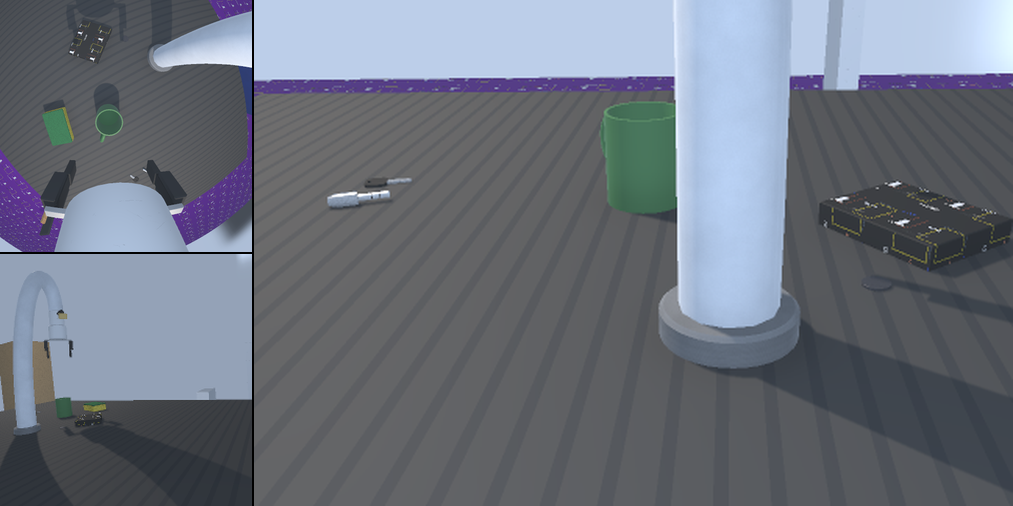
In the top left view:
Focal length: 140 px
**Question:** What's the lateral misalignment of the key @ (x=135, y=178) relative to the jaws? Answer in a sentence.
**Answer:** Seen from the wrist camera, the key @ (x=135, y=178) is offset from the fingertips by 11.0cm to the right.

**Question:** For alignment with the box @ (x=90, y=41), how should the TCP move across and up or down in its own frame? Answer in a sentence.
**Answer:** For a straight-on approach to the box @ (x=90, y=41), shift the end effector 5.2cm to the left and 24.6cm up.

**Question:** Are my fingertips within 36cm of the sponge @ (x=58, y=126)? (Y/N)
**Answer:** Y

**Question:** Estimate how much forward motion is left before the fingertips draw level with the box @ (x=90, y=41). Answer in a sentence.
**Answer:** Counting only the direction the gripper points, the box @ (x=90, y=41) is ahead of the jaw tips by 24.1cm.

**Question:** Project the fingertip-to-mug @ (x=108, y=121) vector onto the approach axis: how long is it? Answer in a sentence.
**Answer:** For the fingertips to be even with the mug @ (x=108, y=121), the arm must advance 27.4cm.

